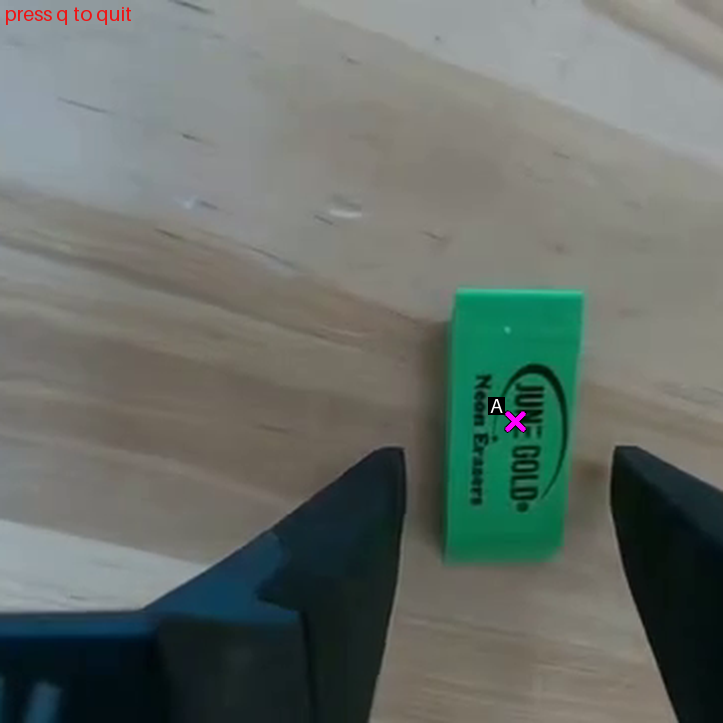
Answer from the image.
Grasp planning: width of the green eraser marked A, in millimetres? 19 mm
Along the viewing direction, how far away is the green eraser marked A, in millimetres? 100 mm
